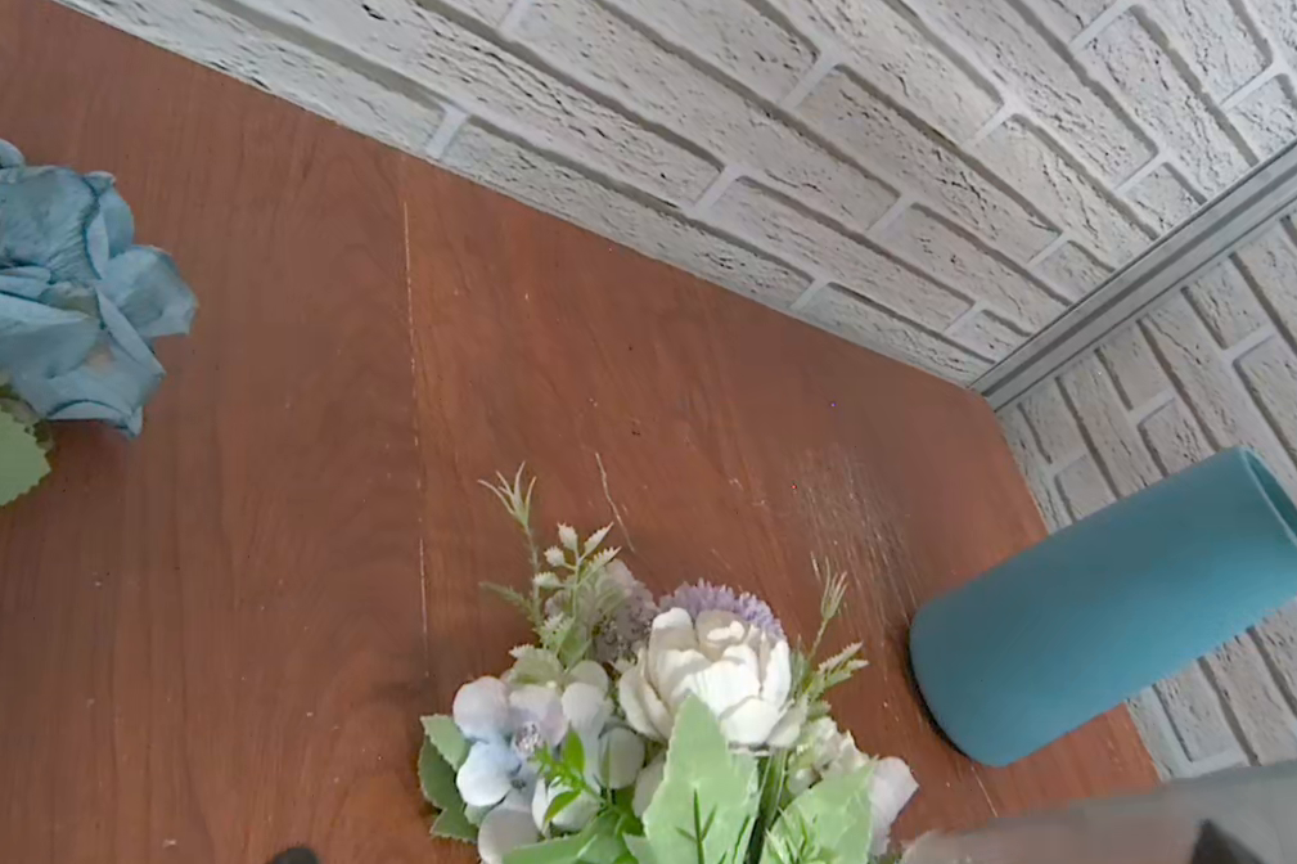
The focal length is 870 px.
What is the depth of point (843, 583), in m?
0.52
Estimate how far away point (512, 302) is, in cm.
45.2
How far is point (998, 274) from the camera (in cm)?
76.1
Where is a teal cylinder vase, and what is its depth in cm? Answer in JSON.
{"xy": [1103, 608], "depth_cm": 45.3}
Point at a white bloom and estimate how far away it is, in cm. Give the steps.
Location: (708, 657)
Opposite edges: (627, 667), (792, 686)
Span in pixels = sqrt((792 - 627)**2 + (686 - 667)**2) = 166 px
Physical span ~ 5.3 cm
Depth = focal length * physical span / span in pixels = 870 * 5.3 / 166 = 27.8 cm
